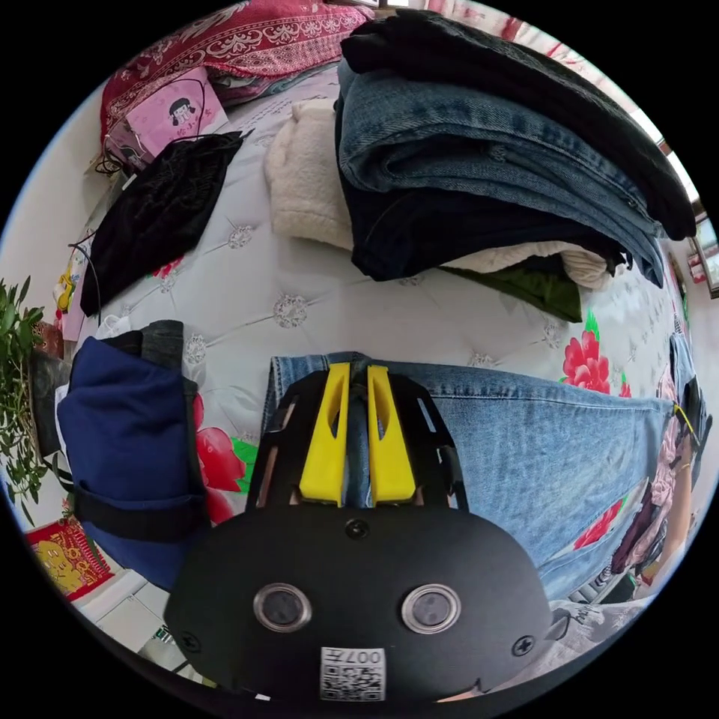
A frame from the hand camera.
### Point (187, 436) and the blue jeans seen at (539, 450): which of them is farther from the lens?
blue jeans seen at (539, 450)

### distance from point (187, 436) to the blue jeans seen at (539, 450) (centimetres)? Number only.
45.4

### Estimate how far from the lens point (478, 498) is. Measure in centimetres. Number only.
21.1

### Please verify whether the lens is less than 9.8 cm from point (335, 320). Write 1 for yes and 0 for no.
0

